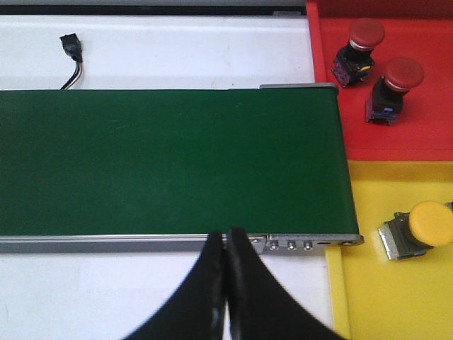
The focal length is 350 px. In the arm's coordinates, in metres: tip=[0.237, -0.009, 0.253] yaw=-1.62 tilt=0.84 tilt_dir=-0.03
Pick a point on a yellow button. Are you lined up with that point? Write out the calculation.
Yellow button: pixel (429, 217)
Spot straight below the gripper: (240, 315)
Gap right in the image ≈ 0.157 m
Gap up in the image ≈ 0.065 m
Image right, in the arm's axes = (cos(yaw), sin(yaw)) = (cos(-1.62), sin(-1.62)) = (-0.049, -0.999)
Image up, in the arm's axes = (-sin(yaw), cos(yaw)) = (0.999, -0.049)
Move = gap right * image right + gap up * image up = 0.157 * (-0.049, -0.999) + 0.065 * (0.999, -0.049) = (0.057, -0.160) m
Goal = tip + move = (0.237, -0.009) + (0.057, -0.160) = (0.294, -0.169) m
Length of the move = sqrt(0.057^2 + (-0.160)^2) = 0.170 m
Lined up (within 0.02 m)? 0.170 >= 0.02, so no
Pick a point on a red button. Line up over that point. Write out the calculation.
Red button: pixel (367, 32)
Spot straight below the gripper: (240, 315)
Gap right in the image ≈ 0.145 m
Gap up in the image ≈ 0.266 m
Image right, in the arm's axes = (cos(yaw), sin(yaw)) = (cos(-1.62), sin(-1.62)) = (-0.049, -0.999)
Image up, in the arm's axes = (-sin(yaw), cos(yaw)) = (0.999, -0.049)
Move = gap right * image right + gap up * image up = 0.145 * (-0.049, -0.999) + 0.266 * (0.999, -0.049) = (0.259, -0.158) m
Goal = tip + move = (0.237, -0.009) + (0.259, -0.158) = (0.496, -0.167) m
Length of the move = sqrt(0.259^2 + (-0.158)^2) = 0.303 m
Lined up before the move (within 0.02 m)? 0.303 >= 0.02, so no
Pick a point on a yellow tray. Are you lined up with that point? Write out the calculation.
Yellow tray: pixel (384, 299)
Spot straight below the gripper: (240, 315)
Gap right in the image ≈ 0.136 m
Gap up in the image ≈ 0.012 m
Image right, in the arm's axes = (cos(yaw), sin(yaw)) = (cos(-1.62), sin(-1.62)) = (-0.049, -0.999)
Image up, in the arm's axes = (-sin(yaw), cos(yaw)) = (0.999, -0.049)
Move = gap right * image right + gap up * image up = 0.136 * (-0.049, -0.999) + 0.012 * (0.999, -0.049) = (0.005, -0.136) m
Goal = tip + move = (0.237, -0.009) + (0.005, -0.136) = (0.242, -0.145) m
Length of the move = sqrt(0.005^2 + (-0.136)^2) = 0.136 m
Lined up (within 0.02 m)? 0.136 >= 0.02, so no
